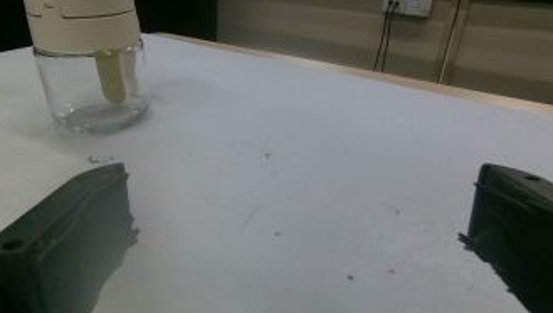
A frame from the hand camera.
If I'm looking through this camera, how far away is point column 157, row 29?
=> 111.8 cm
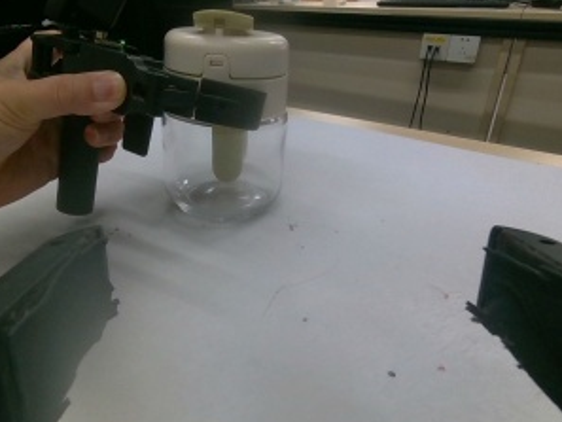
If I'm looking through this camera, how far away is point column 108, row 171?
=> 35.0 cm
